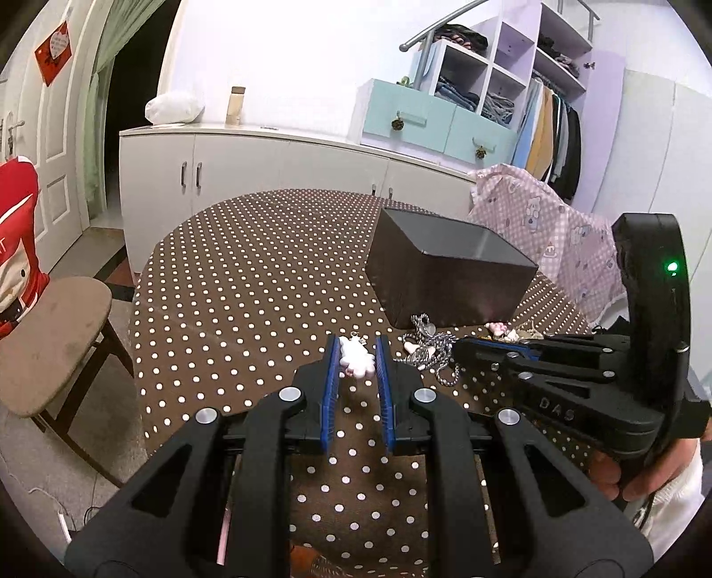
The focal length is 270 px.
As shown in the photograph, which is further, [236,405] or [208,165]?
[208,165]

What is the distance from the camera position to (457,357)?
7.02 inches

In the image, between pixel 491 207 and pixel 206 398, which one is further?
pixel 491 207

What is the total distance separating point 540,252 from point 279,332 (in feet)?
2.978

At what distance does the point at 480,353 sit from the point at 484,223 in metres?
1.078

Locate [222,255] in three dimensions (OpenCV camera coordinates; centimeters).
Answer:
(-12.9, -1.9, 23.9)

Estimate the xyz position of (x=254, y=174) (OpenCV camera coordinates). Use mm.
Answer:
(-379, -369, 916)

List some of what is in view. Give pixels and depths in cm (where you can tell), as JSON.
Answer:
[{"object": "chain", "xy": [430, 345]}, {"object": "box", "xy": [445, 276], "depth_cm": 19.1}, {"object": "chair", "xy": [49, 343]}, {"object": "small pink bear charm", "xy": [355, 358], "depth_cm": 12.3}]

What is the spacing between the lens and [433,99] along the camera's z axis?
936 mm

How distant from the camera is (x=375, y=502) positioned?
0.094 meters

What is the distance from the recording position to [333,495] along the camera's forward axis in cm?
9.5

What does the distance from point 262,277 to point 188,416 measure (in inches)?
5.41

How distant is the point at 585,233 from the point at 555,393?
0.985 m

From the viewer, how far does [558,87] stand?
1.038m

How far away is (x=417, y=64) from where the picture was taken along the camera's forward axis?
910 millimetres

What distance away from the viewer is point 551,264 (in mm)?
725

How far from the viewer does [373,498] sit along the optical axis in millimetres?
96

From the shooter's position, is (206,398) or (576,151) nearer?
(206,398)
